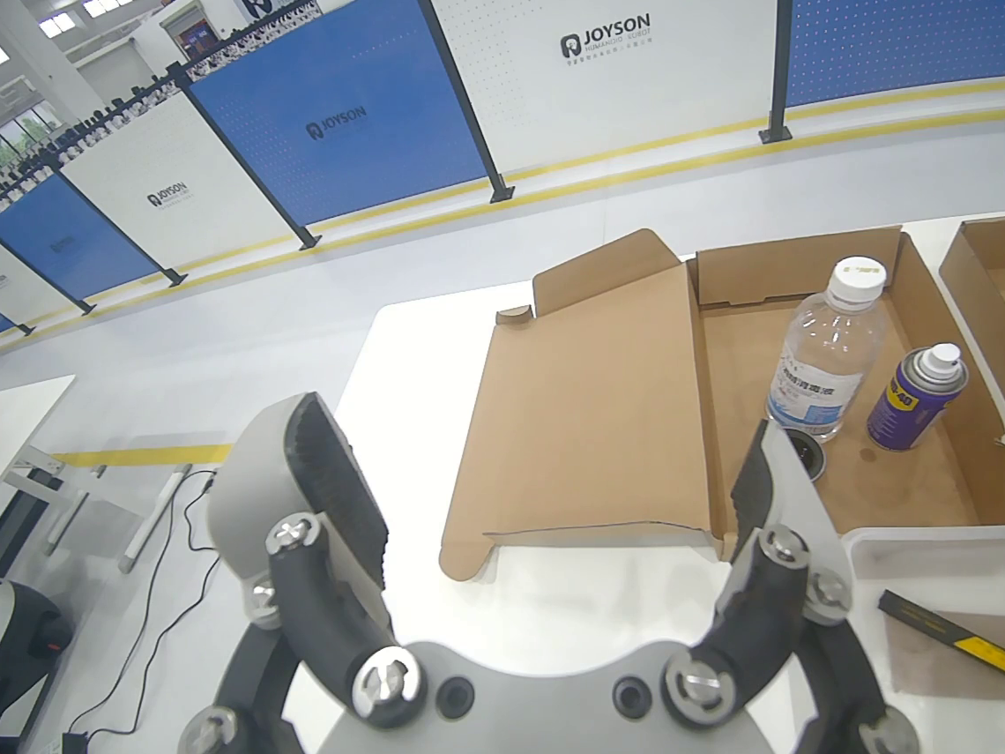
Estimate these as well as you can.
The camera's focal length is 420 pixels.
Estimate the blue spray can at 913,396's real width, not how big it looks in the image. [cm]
4.4 cm.

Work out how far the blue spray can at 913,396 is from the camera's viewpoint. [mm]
303 mm.

